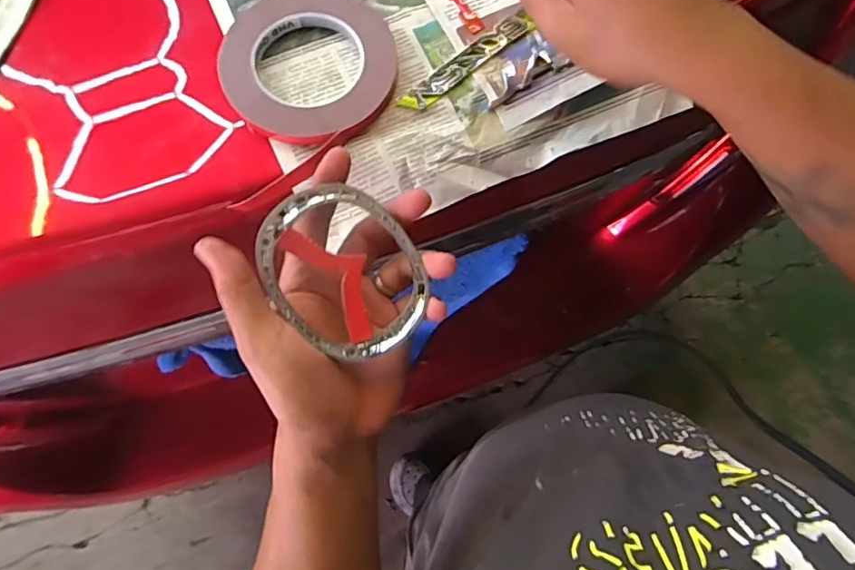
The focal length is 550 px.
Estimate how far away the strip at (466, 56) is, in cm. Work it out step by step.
Endpoints: (403, 108), (528, 17)
Real size ≈ 11.6 cm
Size in the image = √((528 - 403)² + (108 - 17)²) = 155 px
Distance = focal length × real size / size in the image = 550 × 11.6 / 155 = 41.2 cm
